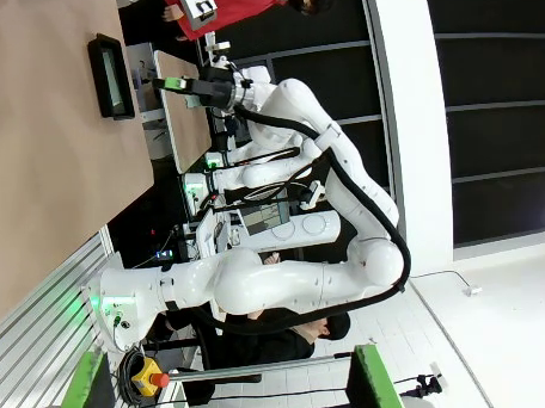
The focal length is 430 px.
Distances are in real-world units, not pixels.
The segment joining the point at (29, 270) and the point at (35, 310) has a length of 0.28 meters.
A straight line from the point at (438, 317) to the point at (215, 134) would be 2.81 meters long.
Between the point at (215, 134) and the point at (29, 270), the nearer to the camera turns out to be the point at (29, 270).
From the lens, the point at (451, 156) is about 4.90 meters away.
The point at (399, 158) lies at a distance from the point at (19, 337) of about 4.55 meters.
The point at (19, 337) lies at roughly 0.64 meters from the camera.
